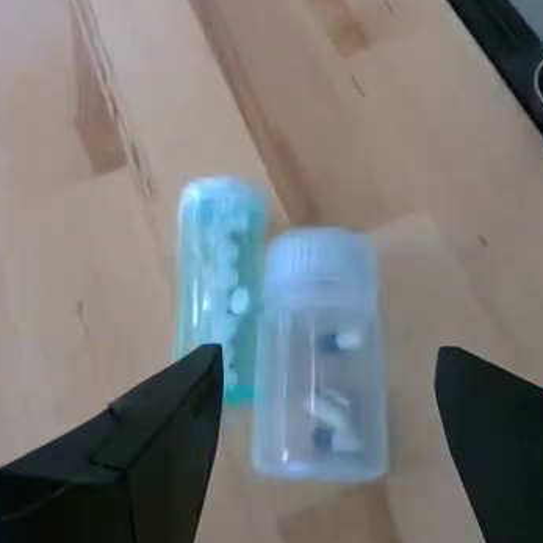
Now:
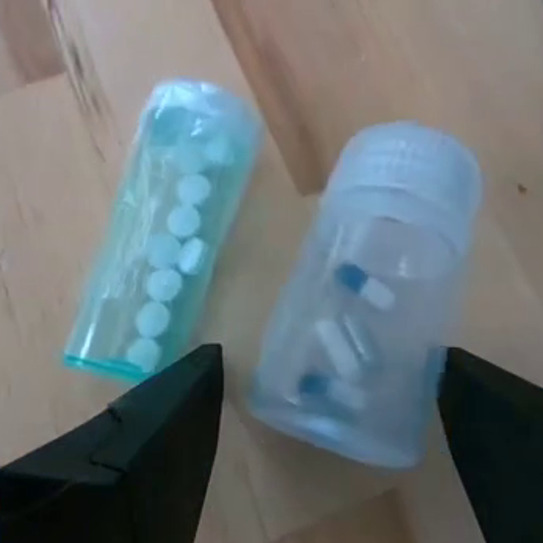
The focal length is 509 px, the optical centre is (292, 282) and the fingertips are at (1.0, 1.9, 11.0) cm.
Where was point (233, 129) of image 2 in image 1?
[251, 206]
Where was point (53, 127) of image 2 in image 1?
[119, 207]
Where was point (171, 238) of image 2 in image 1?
[220, 292]
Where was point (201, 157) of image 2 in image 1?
[230, 228]
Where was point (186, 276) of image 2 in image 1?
[238, 316]
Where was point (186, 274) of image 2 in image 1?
[238, 315]
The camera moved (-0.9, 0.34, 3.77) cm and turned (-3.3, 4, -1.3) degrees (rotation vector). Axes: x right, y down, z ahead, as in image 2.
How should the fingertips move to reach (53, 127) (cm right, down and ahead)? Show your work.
Same point in image 1: (119, 207)
Lens distortion: small
Without the rotation = (119, 207) rotated by (3.3, -4, 1.3) degrees = (78, 170)
Shift in y = 170 - 127 = 43 px
Pixels from centre = 170 - 282 = -112 px
Depth = (focal length * move down - pixels from centre * move ahead) / shift = (509 * 0.34 - (-112) * 3.77) / 43 = (173.06 - (-422.24)) / 43 = 595.3 / 43 = 13.8 cm
Right of the camera = (x - centre x) * depth / focal length = (53 - 292) * 13.8 / 509 = -6.5 cm
Down from the camera = (y - centre y) * depth / focal length = (127 - 282) * 13.8 / 509 = -4.2 cm
Offset = (right, down, depth) - fingertips = (-6.5, -4.2, 13.8) - (1.0, 1.9, 11.0) = (-7.5, -6.1, 2.8) cm
Is that point where the fingertips would close? no
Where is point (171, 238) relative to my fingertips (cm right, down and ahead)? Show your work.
Same point in image 1: (220, 292)
Lens distortion: small
Without the rotation = (220, 292) rotated by (3.3, -4, 1.3) degrees = (183, 261)
Shift in y = 261 - 238 = 23 px
Pixels from centre = 261 - 282 = -21 px
Depth = (focal length * move down - pixels from centre * move ahead) / shift = (509 * 0.34 - (-21) * 3.77) / 23 = (173.06 - (-79.17)) / 23 = 252.23 / 23 = 11.0 cm
Right of the camera = (x - centre x) * depth / focal length = (171 - 292) * 11.0 / 509 = -2.6 cm
Down from the camera = (y - centre y) * depth / focal length = (238 - 282) * 11.0 / 509 = -1.0 cm
Offset = (right, down, depth) - fingertips = (-2.6, -1.0, 11.0) - (1.0, 1.9, 11.0) = (-3.6, -2.9, 0.0) cm
Is that point where the fingertips would close? no
